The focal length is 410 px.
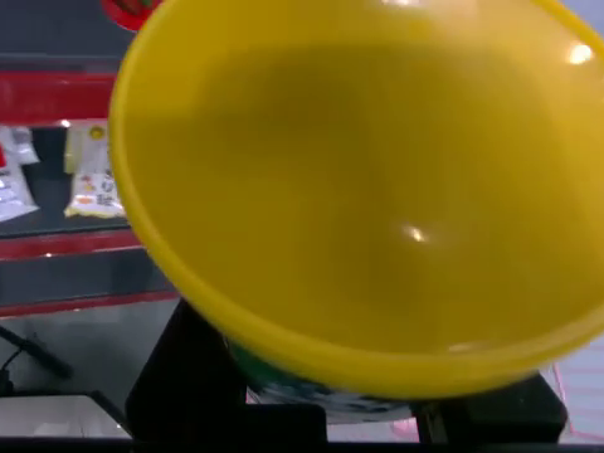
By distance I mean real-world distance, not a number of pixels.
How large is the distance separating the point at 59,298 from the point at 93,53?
2.807 ft

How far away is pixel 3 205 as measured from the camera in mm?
596

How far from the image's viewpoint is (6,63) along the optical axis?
0.886 feet

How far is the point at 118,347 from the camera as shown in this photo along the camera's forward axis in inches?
41.09

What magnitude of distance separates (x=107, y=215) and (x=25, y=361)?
632mm

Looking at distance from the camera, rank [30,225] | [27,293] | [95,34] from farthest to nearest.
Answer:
[27,293]
[30,225]
[95,34]

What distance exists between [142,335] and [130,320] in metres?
0.05

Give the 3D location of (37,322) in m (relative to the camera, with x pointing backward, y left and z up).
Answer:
(-1.009, 0.666, -0.242)

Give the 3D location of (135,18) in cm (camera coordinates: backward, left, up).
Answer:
(-28.8, 11.8, 14.8)

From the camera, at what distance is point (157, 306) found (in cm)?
107.7

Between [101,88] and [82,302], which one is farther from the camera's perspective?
[82,302]

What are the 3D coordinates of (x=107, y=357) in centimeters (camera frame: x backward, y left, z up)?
(-103.4, 49.8, -33.7)

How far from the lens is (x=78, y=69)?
28.7 cm

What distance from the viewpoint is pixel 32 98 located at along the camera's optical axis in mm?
294

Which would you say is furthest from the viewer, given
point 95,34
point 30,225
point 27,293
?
point 27,293

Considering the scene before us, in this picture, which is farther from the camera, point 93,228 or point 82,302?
point 82,302

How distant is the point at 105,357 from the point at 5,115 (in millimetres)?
893

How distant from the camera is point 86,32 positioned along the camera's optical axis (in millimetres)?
284

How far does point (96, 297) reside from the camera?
0.98m

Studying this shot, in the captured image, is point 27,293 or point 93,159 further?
point 27,293

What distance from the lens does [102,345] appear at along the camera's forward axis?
1.04 m

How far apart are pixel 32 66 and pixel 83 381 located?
0.96 m

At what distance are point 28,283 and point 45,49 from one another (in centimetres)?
86.3
